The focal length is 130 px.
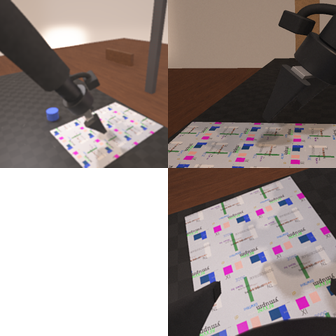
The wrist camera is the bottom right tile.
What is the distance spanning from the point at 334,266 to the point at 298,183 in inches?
6.34

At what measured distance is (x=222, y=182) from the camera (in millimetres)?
1236

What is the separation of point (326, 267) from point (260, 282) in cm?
8.9

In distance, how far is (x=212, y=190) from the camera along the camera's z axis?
122.1cm

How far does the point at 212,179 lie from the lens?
1.285 metres

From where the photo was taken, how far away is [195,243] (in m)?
0.223

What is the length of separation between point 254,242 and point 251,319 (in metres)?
0.105

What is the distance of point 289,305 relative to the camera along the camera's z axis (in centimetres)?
15.2

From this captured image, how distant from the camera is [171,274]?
210mm

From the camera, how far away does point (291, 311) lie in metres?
0.149

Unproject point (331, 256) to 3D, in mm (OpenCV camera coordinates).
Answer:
(108, 6, 162)

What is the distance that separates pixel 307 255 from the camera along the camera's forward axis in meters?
0.170

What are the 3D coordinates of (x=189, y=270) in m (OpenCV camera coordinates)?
(-0.092, 0.028, 0.205)

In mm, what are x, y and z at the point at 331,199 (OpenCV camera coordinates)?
(130, -85, 196)

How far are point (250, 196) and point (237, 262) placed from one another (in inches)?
5.07

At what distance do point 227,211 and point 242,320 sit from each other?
177 mm

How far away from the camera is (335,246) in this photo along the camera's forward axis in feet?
0.543
